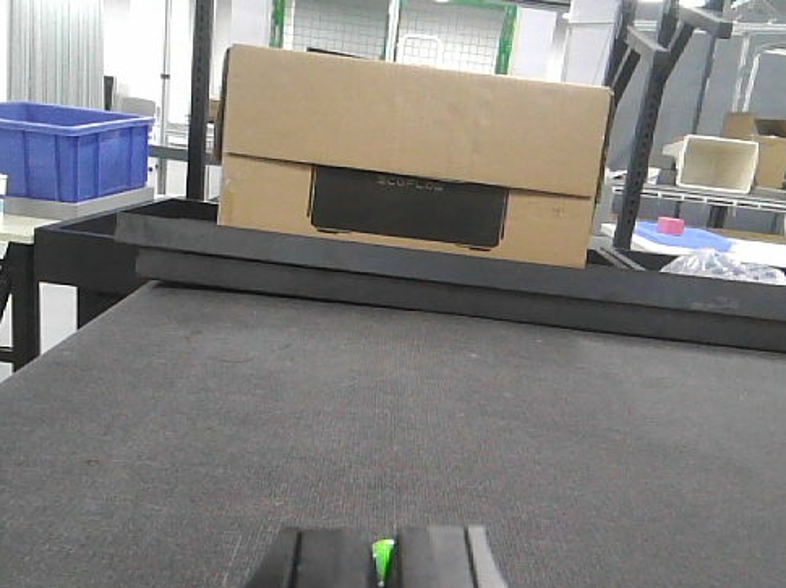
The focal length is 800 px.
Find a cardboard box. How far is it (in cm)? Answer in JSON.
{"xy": [341, 146], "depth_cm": 94.0}
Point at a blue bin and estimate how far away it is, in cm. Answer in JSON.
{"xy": [59, 153], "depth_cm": 145.5}
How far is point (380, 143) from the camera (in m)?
0.939
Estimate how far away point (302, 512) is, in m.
0.477
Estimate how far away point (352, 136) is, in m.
0.937
